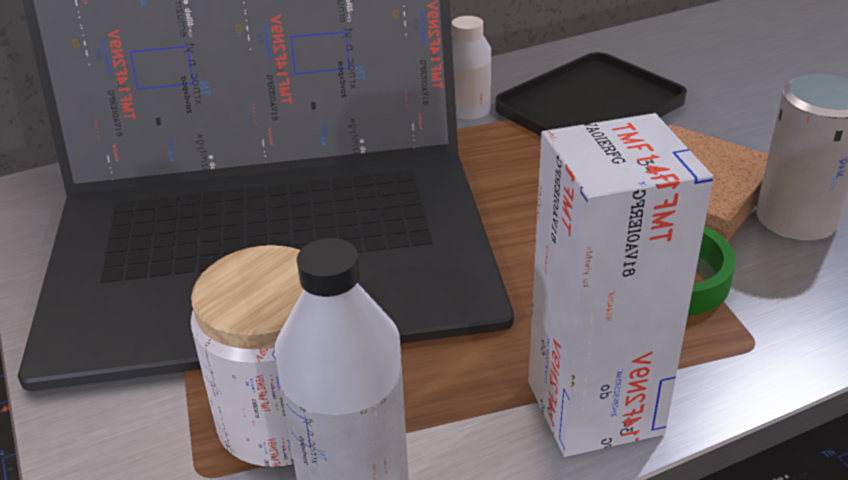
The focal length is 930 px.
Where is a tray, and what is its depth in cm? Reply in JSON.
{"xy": [589, 94], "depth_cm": 96.4}
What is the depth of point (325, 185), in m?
0.826
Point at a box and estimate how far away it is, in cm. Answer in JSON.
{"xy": [613, 277], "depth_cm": 50.8}
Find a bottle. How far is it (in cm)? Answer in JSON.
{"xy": [341, 373], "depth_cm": 46.3}
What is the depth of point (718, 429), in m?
0.606
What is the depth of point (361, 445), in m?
0.492
